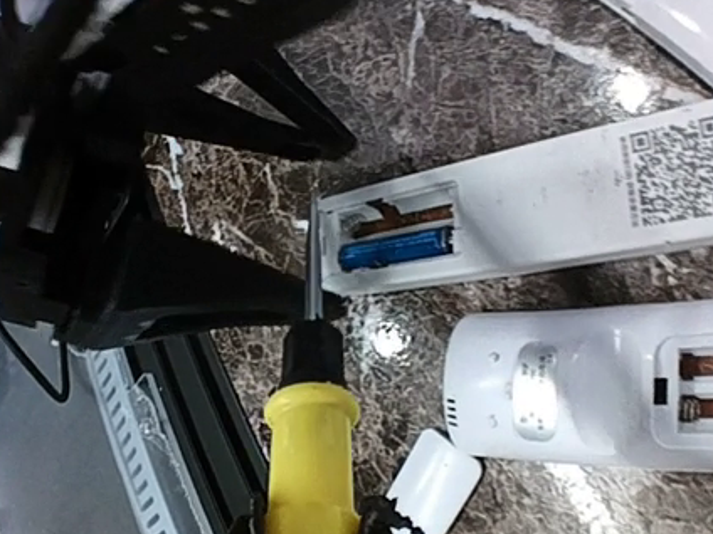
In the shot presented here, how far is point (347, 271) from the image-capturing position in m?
0.202

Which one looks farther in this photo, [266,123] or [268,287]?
[266,123]

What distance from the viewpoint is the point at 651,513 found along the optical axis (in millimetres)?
144

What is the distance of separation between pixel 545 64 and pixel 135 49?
13.9 centimetres

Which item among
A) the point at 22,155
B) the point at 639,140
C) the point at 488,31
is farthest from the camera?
the point at 488,31

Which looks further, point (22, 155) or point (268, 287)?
point (268, 287)

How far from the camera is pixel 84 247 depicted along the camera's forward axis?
0.132 meters

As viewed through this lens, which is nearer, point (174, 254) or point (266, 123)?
point (174, 254)

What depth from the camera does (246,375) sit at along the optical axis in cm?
25.9

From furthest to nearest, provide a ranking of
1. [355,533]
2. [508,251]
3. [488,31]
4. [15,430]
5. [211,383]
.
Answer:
[15,430] > [211,383] > [488,31] > [508,251] > [355,533]

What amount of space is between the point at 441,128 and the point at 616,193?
80mm

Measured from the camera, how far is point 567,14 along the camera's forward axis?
0.175 m

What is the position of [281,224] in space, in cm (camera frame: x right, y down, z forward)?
(-3.3, -1.9, 25.4)

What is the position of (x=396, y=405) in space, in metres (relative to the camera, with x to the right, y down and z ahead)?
(0.015, 0.051, 0.206)

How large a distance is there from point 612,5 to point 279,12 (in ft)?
0.420

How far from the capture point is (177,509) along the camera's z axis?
0.927ft

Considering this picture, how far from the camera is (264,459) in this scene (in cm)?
24.7

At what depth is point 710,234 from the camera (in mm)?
125

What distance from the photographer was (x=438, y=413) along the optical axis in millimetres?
194

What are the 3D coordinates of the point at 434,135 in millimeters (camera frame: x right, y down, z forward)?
(29, -48, 206)

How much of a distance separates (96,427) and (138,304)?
27.6 cm

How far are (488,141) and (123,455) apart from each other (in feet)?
0.916

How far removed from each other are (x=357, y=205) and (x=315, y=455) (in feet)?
0.359
